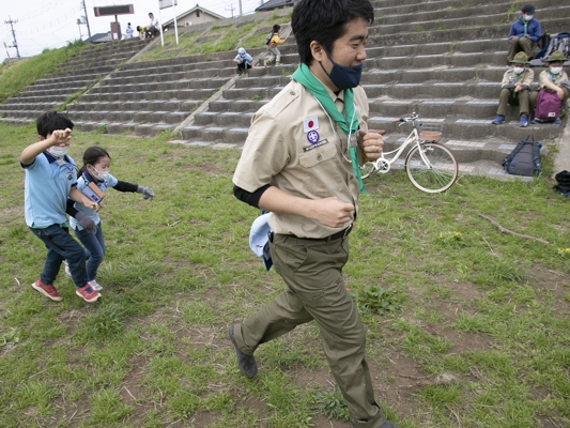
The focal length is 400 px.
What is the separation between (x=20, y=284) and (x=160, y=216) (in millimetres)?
1802

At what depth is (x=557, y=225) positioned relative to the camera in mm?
4396

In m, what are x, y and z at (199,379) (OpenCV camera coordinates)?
(-0.57, 1.09, 2.64)

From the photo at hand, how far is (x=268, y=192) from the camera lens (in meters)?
1.75

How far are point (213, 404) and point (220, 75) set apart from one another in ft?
37.3

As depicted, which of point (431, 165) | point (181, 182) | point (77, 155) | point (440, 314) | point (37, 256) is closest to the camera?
point (440, 314)

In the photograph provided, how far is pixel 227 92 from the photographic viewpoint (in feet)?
36.1

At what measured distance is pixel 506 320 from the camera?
3.03 m

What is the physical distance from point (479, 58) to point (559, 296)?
264 inches

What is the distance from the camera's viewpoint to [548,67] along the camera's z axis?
6467 mm

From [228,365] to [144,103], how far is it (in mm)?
11671

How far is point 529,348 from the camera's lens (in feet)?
9.04

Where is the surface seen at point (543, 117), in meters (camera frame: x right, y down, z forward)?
(4.00, -1.50, 6.33)

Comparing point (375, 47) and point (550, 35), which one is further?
point (375, 47)

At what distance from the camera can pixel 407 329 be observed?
301 centimetres

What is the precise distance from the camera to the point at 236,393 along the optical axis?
254 centimetres

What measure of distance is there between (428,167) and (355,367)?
4301mm

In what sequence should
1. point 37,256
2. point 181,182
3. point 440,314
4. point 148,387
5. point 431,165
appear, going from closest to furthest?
point 148,387 < point 440,314 < point 37,256 < point 431,165 < point 181,182

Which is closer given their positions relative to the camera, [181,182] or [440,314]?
[440,314]

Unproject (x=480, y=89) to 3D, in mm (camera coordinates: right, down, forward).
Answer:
(3617, -2305, 7540)

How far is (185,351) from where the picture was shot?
2.92 m

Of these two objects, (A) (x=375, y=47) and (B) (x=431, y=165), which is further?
(A) (x=375, y=47)

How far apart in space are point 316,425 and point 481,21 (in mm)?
10287
